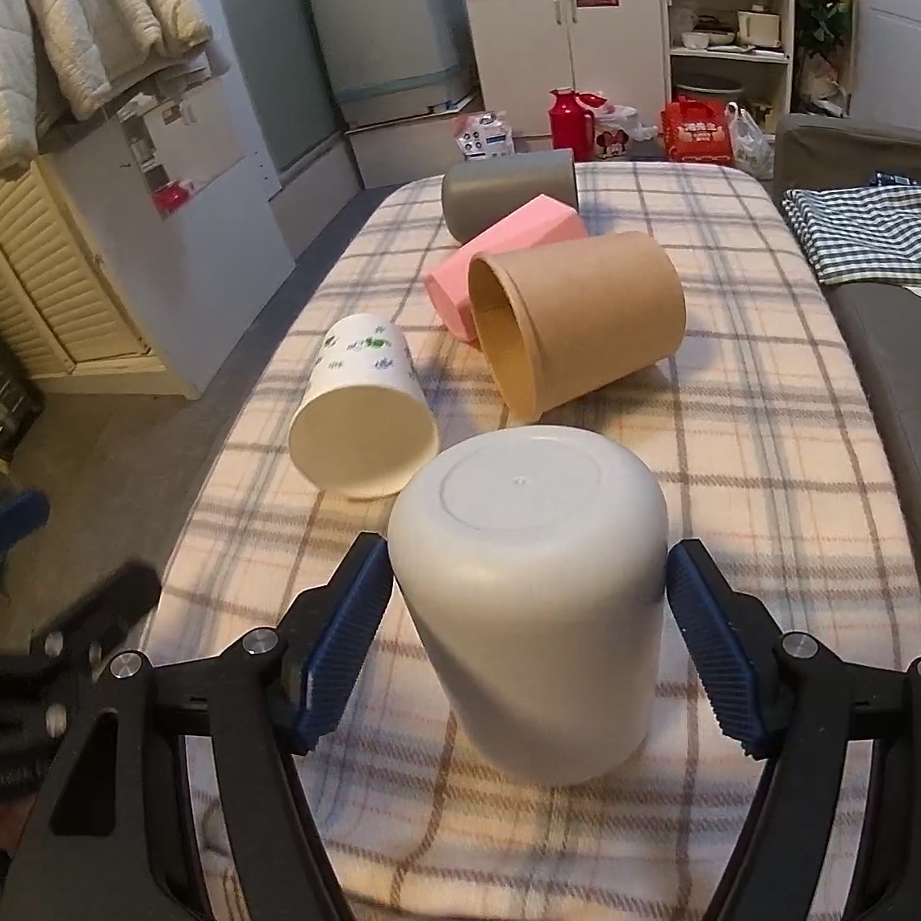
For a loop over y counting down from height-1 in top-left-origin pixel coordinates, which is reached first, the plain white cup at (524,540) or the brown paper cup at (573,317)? the plain white cup
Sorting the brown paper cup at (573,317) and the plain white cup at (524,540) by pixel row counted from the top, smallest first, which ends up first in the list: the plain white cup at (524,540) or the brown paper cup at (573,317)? the brown paper cup
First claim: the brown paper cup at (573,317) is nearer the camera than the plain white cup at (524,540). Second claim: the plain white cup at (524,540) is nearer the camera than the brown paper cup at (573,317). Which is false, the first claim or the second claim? the first claim
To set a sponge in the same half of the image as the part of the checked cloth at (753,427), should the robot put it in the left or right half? right
